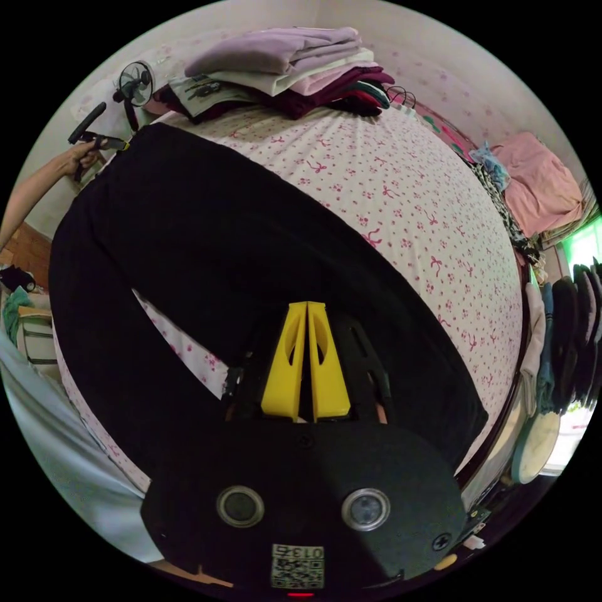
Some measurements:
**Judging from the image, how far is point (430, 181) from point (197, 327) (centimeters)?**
54 centimeters

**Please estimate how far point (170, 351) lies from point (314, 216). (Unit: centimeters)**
24 centimeters

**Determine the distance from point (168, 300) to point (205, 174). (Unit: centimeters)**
20 centimeters

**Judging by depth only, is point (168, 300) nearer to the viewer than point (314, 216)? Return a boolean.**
true

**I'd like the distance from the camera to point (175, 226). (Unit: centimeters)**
18 centimeters

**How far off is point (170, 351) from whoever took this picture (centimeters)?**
17 centimeters

